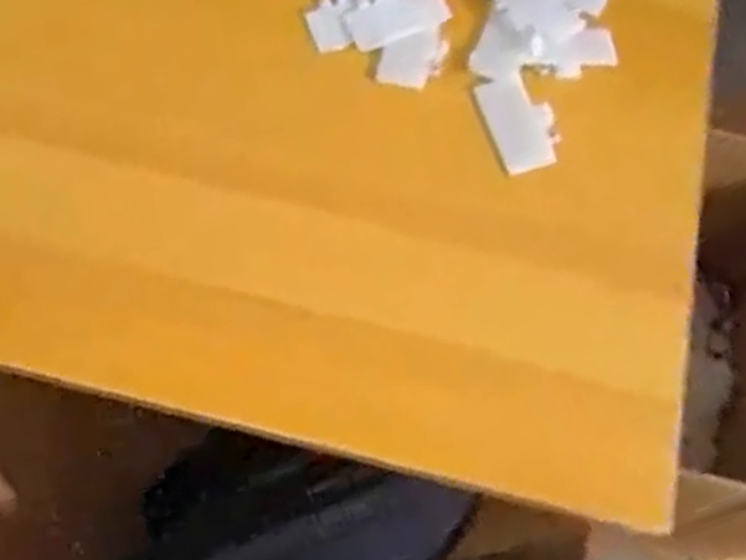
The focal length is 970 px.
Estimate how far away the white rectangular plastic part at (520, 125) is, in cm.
45.0
